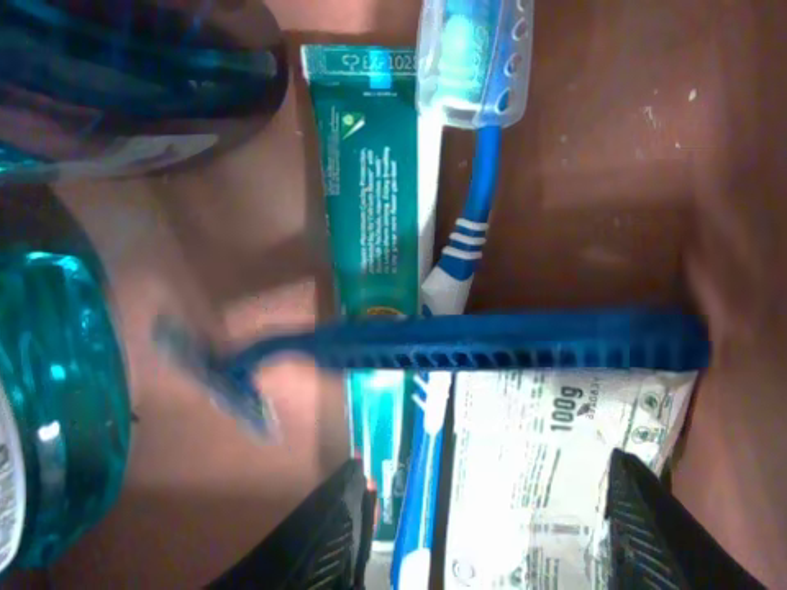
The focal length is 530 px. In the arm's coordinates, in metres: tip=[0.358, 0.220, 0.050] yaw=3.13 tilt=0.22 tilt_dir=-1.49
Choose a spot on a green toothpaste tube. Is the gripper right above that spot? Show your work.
Green toothpaste tube: at (379, 141)
Going straight down, the gripper lands at: (470, 417)
Error right in the picture ≈ -0.023 m
Error up in the picture ≈ 0.064 m
Picture right, in the arm's axes = (cos(yaw), sin(yaw)) = (cos(3.13), sin(3.13)) = (-1.000, 0.012)
Picture up, in the arm's axes = (-sin(yaw), cos(yaw)) = (-0.012, -1.000)
Move = error right × picture right + error up × picture up = -0.023 × (-1.000, 0.012) + 0.064 × (-0.012, -1.000) = (0.022, -0.064) m
Target = tip + move = (0.358, 0.220) + (0.022, -0.064) = (0.380, 0.156) m
Distance to move = √(0.022² + (-0.064)²) = 0.068 m
Lined up (within 0.02 m)? 0.068 ≥ 0.02, so no
